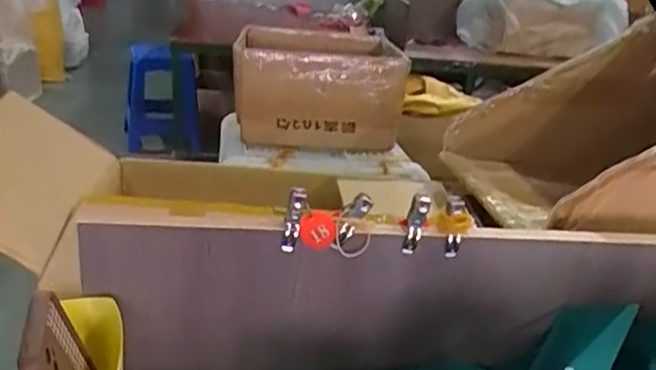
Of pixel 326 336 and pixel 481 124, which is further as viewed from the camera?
pixel 481 124

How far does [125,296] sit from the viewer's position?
0.565 meters

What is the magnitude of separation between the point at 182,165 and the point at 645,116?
771mm

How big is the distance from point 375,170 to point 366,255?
57.1 cm

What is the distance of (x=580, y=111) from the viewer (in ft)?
3.238

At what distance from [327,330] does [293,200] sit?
0.154 metres

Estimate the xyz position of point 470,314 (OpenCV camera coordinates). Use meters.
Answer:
(0.146, 0.132, 0.609)

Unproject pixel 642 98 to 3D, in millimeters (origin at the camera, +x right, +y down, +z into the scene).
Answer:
(521, -143, 989)

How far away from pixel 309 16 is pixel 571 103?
1.922m

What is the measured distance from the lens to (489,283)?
1.960 ft

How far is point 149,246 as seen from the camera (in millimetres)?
538

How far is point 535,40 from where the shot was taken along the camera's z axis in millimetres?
2401

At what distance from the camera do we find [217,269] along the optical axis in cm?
56.8

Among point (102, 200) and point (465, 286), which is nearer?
point (465, 286)

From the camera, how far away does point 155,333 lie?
1.943ft

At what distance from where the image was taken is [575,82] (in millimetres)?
973

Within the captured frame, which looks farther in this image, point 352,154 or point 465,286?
point 352,154

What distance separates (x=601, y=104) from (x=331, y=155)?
511mm

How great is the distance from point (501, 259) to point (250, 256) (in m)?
0.245

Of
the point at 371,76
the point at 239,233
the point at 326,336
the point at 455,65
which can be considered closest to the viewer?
the point at 239,233

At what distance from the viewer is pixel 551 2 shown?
7.778 ft

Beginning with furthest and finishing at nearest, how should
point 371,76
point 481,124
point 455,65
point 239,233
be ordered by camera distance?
point 455,65
point 371,76
point 481,124
point 239,233

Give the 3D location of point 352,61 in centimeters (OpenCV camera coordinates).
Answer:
(4.6, -23.3, 112.9)
